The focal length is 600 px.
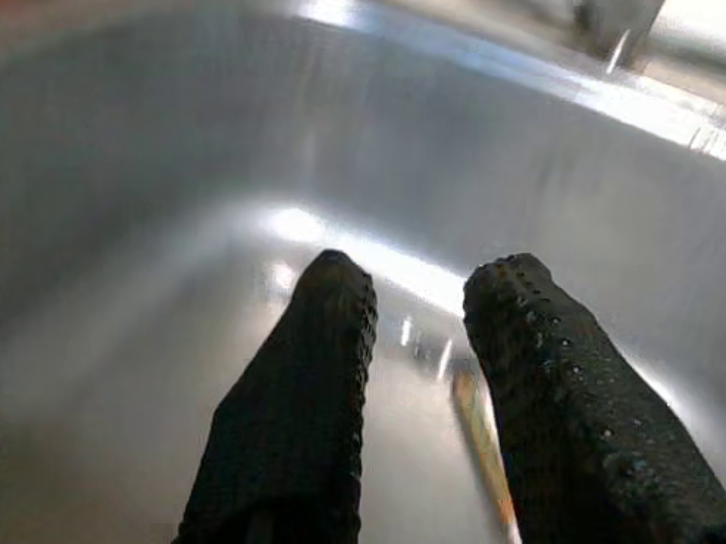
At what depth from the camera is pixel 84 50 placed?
0.280m

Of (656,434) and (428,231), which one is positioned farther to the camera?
(428,231)

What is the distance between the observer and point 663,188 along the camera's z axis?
33.3cm

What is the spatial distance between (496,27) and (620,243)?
15.7cm

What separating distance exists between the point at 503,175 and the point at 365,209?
100mm

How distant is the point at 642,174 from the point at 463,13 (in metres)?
0.150

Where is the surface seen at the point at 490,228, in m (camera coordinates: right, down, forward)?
(0.085, -0.029, 0.388)

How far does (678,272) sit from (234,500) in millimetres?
360

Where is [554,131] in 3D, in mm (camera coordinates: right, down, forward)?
(115, -84, 340)

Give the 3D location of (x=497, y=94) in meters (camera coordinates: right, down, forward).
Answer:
(0.080, -0.106, 0.341)

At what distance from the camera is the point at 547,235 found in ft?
1.232

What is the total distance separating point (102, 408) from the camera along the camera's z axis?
33.2cm

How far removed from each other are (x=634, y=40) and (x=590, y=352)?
0.312 m

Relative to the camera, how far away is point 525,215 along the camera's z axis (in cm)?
37.4

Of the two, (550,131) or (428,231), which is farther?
(428,231)

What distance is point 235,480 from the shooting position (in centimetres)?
6.3

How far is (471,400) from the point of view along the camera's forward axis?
380mm

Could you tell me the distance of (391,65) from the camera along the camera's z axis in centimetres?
35.0

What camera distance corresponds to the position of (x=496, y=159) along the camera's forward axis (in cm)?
36.1

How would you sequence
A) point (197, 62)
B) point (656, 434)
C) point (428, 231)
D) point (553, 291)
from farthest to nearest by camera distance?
point (428, 231) → point (197, 62) → point (553, 291) → point (656, 434)

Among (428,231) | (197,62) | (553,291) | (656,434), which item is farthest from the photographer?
(428,231)

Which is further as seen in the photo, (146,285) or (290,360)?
(146,285)

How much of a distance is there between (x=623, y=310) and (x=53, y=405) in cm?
34.4
